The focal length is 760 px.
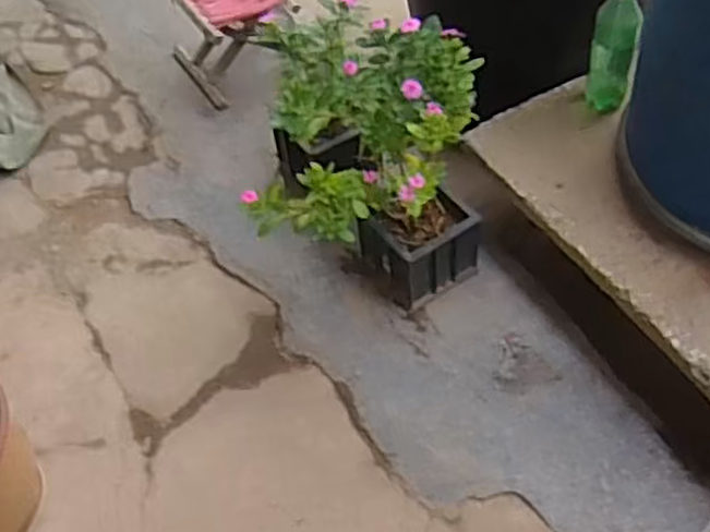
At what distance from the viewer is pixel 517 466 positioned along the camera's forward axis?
1327 millimetres

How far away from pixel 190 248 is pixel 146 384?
12.95 inches

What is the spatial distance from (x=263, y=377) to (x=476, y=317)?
1.410 ft

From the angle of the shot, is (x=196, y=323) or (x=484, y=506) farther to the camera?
(x=196, y=323)

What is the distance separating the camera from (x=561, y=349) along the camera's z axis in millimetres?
1451

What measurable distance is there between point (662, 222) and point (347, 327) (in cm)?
63.3

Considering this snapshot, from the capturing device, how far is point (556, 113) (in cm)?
153.3

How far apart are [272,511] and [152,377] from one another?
36.5cm

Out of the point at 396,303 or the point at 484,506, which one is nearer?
the point at 484,506

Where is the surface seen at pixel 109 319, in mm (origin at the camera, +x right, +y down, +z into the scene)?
(-478, 111, 1596)

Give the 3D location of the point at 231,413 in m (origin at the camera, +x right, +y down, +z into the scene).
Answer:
(-0.219, 0.273, 1.432)

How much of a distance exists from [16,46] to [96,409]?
43.29 inches

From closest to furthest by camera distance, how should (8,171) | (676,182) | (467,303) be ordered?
(676,182) < (467,303) < (8,171)

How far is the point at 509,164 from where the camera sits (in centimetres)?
148.2

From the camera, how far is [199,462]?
138.0 centimetres

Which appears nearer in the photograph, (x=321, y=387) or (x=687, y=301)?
(x=687, y=301)

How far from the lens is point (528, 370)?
4.707 ft

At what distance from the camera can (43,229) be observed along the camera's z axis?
175.3 cm

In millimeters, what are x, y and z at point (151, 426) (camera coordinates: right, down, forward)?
(-361, 294, 1433)

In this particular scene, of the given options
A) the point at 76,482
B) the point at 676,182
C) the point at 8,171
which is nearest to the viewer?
the point at 676,182

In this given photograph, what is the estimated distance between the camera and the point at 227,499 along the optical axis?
1.337m

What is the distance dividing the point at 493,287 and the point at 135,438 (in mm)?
737

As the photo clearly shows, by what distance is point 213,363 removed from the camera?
1507 millimetres
